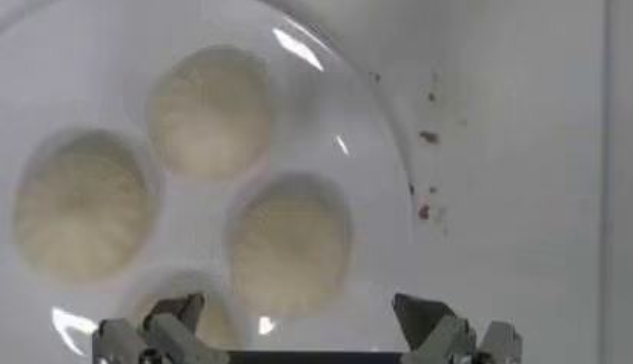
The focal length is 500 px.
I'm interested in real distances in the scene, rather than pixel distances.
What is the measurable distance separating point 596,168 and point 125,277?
1.190ft

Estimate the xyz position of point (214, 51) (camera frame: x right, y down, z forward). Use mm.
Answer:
(-68, -86, 328)

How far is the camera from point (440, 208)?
37.6cm

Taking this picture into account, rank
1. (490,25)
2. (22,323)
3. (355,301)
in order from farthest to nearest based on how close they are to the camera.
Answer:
(490,25)
(355,301)
(22,323)

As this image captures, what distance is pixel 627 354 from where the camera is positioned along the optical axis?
1.337ft

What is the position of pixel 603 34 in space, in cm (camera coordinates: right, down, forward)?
(22.6, -11.7, 41.7)

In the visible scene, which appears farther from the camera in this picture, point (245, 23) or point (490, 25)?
point (490, 25)

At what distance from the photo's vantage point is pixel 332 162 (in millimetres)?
350

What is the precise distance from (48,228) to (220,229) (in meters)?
0.108

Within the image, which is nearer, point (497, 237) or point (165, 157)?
point (165, 157)

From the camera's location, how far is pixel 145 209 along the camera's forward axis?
0.319m

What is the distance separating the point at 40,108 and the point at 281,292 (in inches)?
7.71

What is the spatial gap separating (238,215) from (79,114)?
12.2 centimetres

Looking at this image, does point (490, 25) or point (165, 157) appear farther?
point (490, 25)

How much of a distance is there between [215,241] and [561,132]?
277 mm

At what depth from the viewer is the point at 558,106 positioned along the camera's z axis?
404 millimetres

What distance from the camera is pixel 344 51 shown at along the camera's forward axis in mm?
363

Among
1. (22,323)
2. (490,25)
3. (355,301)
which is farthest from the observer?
(490,25)

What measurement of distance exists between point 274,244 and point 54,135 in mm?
158

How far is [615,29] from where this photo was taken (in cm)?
41.7

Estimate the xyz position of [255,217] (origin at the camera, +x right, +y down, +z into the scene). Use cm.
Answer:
(-4.2, 2.4, 33.7)

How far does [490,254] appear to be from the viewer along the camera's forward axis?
1.262 feet

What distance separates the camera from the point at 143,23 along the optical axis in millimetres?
314
